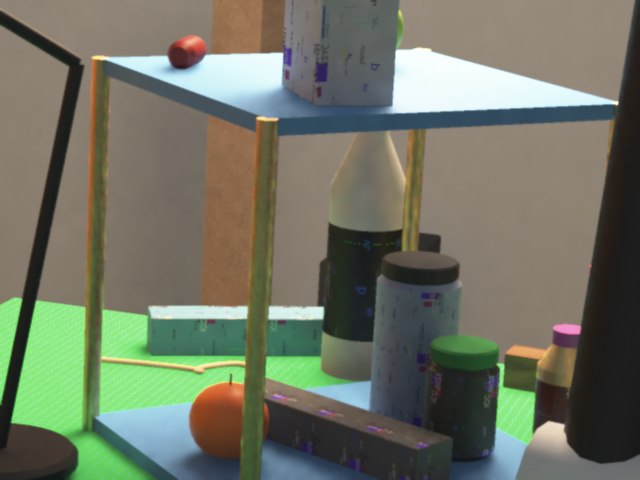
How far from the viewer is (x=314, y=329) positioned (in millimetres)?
2021

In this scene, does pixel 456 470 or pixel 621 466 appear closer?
pixel 621 466

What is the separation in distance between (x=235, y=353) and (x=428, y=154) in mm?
3108

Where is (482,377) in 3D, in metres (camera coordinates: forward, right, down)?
(1.679, 0.136, 0.115)

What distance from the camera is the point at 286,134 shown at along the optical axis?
4.791 ft

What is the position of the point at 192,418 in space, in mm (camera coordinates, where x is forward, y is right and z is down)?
(1661, -105, 148)

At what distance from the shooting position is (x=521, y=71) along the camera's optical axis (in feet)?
16.503

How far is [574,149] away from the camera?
199.73 inches

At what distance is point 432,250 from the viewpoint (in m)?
3.509

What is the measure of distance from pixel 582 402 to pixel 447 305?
0.408m

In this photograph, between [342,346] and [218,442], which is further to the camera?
[342,346]

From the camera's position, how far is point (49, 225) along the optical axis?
5.336 feet

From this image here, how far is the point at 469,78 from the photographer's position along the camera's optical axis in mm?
1697

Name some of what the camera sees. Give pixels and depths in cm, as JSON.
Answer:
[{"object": "plug", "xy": [186, 52], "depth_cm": 164.6}]

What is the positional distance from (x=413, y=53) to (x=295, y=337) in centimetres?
34.6

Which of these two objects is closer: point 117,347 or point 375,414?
point 375,414

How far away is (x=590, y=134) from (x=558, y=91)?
3.448 metres

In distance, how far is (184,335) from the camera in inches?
78.67
